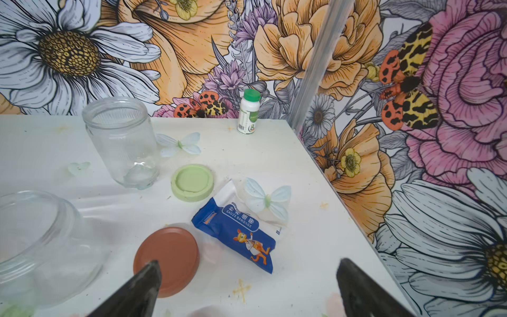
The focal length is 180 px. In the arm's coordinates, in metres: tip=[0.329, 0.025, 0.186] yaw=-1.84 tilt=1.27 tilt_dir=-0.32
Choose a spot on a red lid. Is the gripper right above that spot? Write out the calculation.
Red lid: pixel (169, 246)
Going straight down, the gripper lands: below the image
Offset right in the image ≈ -0.088 m
Offset up in the image ≈ 0.072 m
Image right, in the arm's axes = (cos(yaw), sin(yaw)) = (cos(-1.84), sin(-1.84)) = (-0.266, -0.964)
Image up, in the arm's axes = (-sin(yaw), cos(yaw)) = (0.964, -0.266)
Move = offset right * image right + offset up * image up = -0.088 * (-0.266, -0.964) + 0.072 * (0.964, -0.266) = (0.093, 0.066) m
New position = tip + move = (0.329, 0.025) + (0.093, 0.066) = (0.422, 0.091) m
Length of the move = sqrt(0.093^2 + 0.066^2) = 0.114 m
Lined up (within 0.02 m)? 0.114 >= 0.02, so no
